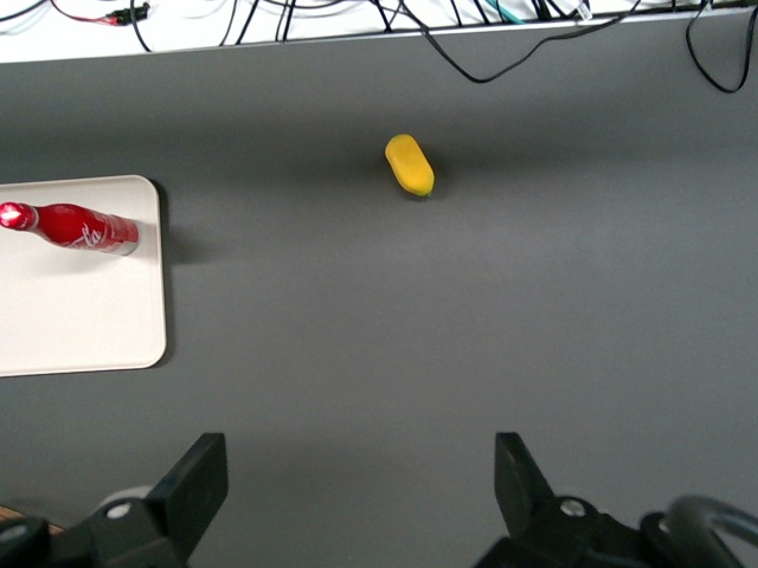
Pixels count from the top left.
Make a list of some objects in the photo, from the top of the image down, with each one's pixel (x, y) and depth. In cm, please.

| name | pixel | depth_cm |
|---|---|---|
| red bottle | [68, 226] | 50.9 |
| white tray | [62, 310] | 63.5 |

